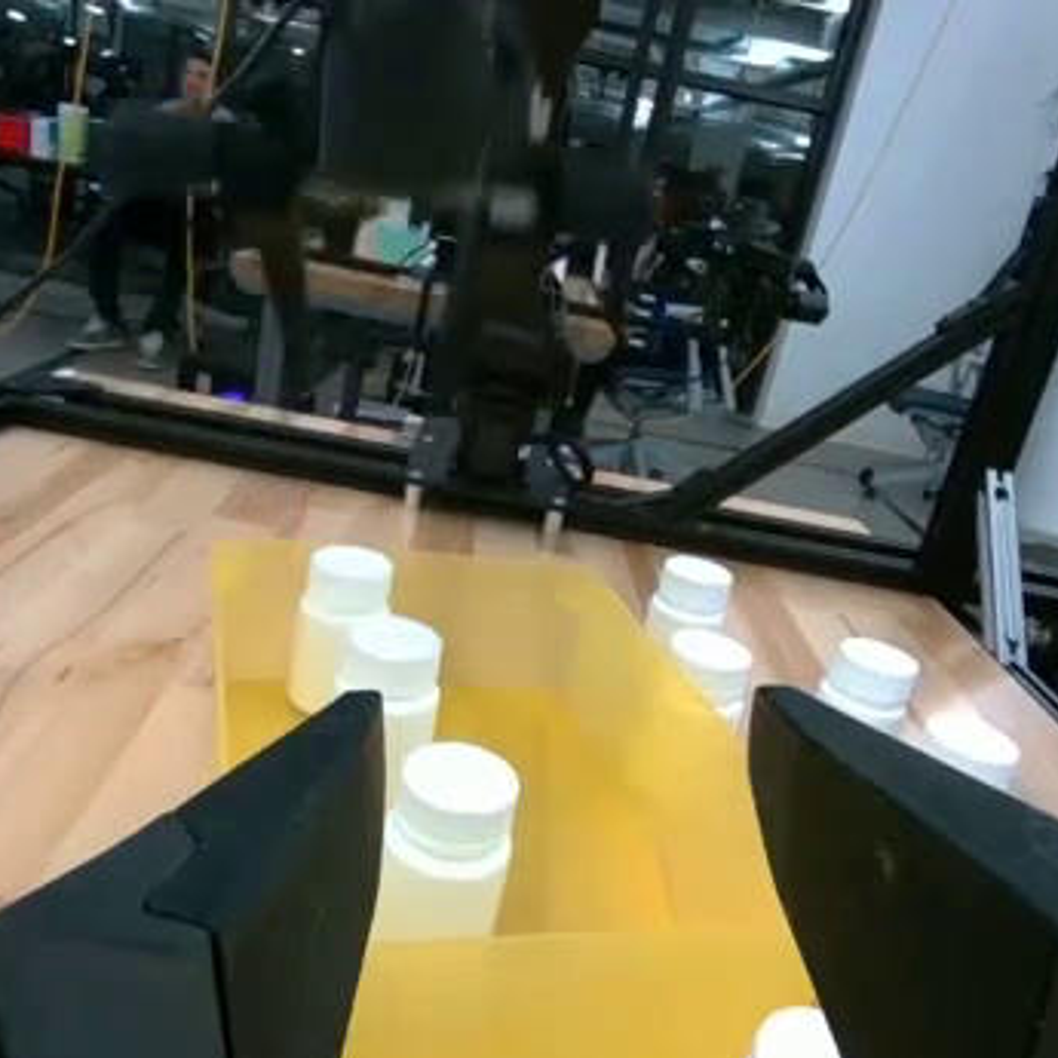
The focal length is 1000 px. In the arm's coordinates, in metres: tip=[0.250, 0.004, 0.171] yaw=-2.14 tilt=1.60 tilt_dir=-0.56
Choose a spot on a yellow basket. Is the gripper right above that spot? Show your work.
Yellow basket: at (627, 976)
Where the gripper would land: below the picture
Gap right in the picture ≈ 0.051 m
Gap up in the picture ≈ 0.117 m
Picture right, in the arm's axes = (cos(yaw), sin(yaw)) = (cos(-2.14), sin(-2.14)) = (-0.539, -0.842)
Picture up, in the arm's axes = (-sin(yaw), cos(yaw)) = (0.842, -0.539)
Move = gap right * picture right + gap up * picture up = 0.051 * (-0.539, -0.842) + 0.117 * (0.842, -0.539) = (0.071, -0.106) m
New position = tip + move = (0.250, 0.004) + (0.071, -0.106) = (0.321, -0.102) m
Distance to move = sqrt(0.071^2 + (-0.106)^2) = 0.128 m
Lined up (within 0.02 m)? 0.128 >= 0.02, so no
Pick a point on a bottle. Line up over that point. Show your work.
Bottle: at (452, 823)
Where the gripper would land: below the picture
Gap right in the picture ≈ -0.001 m
Gap up in the picture ≈ 0.146 m
Picture right, in the arm's axes = (cos(yaw), sin(yaw)) = (cos(-2.14), sin(-2.14)) = (-0.539, -0.842)
Picture up, in the arm's axes = (-sin(yaw), cos(yaw)) = (0.842, -0.539)
Move = gap right * picture right + gap up * picture up = -0.001 * (-0.539, -0.842) + 0.146 * (0.842, -0.539) = (0.123, -0.078) m
New position = tip + move = (0.250, 0.004) + (0.123, -0.078) = (0.373, -0.074) m
Distance to move = sqrt(0.123^2 + (-0.078)^2) = 0.146 m
Lined up before the move (within 0.02 m)? 0.146 >= 0.02, so no
